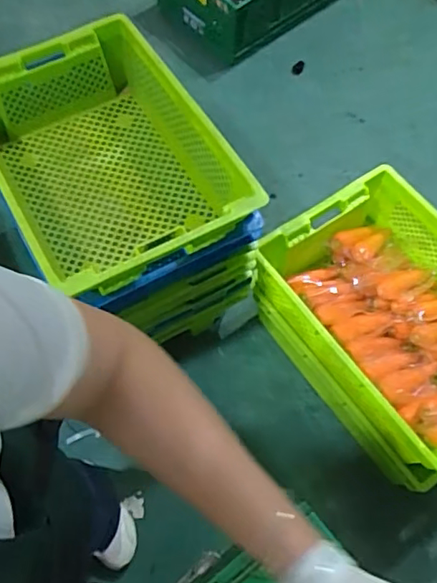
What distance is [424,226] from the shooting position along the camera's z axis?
1314mm

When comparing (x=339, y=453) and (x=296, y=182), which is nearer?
(x=339, y=453)

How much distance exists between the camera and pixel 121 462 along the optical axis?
128.5cm

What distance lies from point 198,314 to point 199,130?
1.300 ft

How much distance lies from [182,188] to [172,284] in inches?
10.48

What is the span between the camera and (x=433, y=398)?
3.758 ft

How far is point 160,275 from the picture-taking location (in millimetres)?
1013

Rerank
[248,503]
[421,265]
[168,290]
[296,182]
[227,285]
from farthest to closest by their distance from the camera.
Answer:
[296,182]
[421,265]
[227,285]
[168,290]
[248,503]

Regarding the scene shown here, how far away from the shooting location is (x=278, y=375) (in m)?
1.40

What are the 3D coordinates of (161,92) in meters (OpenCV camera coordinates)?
(-0.128, -0.443, 1.242)

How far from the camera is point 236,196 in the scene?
107.7cm

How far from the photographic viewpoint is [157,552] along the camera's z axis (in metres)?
1.22

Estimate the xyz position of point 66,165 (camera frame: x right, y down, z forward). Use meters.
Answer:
(-0.354, -0.294, 1.283)

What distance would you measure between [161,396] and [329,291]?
922 millimetres

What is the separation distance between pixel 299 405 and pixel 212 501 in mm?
1058

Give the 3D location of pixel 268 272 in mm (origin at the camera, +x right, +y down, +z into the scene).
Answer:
(106, -41, 1195)

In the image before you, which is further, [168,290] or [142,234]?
[142,234]

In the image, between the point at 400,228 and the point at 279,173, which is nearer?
the point at 400,228

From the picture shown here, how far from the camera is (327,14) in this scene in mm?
2033

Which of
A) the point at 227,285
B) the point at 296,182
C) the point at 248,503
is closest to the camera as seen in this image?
the point at 248,503

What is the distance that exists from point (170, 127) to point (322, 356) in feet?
1.98

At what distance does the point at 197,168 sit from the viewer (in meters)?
1.19

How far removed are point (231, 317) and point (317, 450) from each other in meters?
0.40
